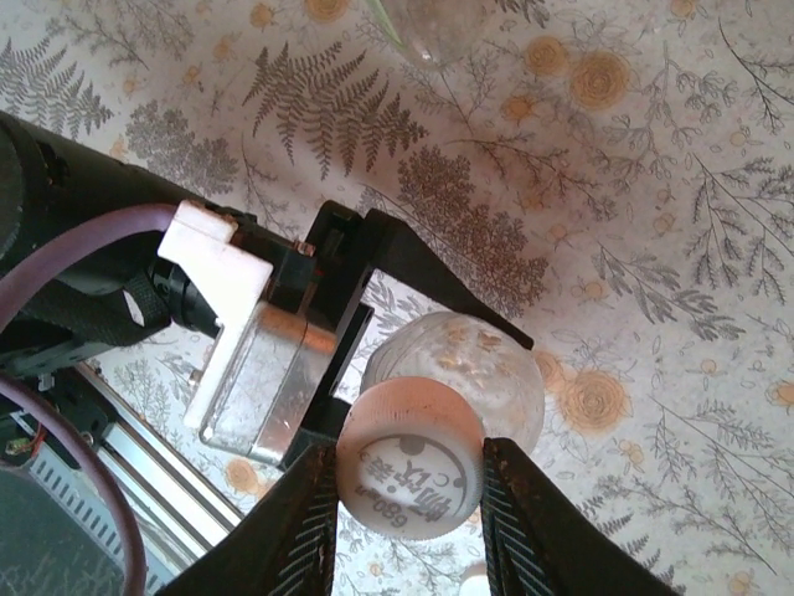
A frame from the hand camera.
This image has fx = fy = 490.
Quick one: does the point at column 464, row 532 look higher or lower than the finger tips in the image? Lower.
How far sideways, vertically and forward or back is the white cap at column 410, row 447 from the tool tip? 0.0 centimetres to the right, 0.5 centimetres up and 0.1 centimetres back.
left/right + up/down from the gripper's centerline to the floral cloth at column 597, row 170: 13.3 centimetres to the right and 0.4 centimetres up.
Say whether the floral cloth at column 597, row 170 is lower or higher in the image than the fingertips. Higher.
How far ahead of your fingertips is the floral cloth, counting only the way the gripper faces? 26.5 centimetres.
